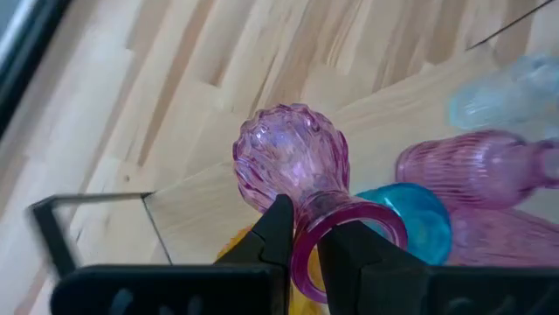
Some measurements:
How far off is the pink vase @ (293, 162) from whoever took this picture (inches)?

4.6 inches from the camera.

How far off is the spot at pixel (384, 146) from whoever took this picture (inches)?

11.5 inches from the camera.

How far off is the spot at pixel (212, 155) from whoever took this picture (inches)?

12.3 inches from the camera.

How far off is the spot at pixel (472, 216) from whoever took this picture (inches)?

9.1 inches from the camera.

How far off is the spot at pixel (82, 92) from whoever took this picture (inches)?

11.9 inches from the camera.

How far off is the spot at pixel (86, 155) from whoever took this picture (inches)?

11.7 inches from the camera.

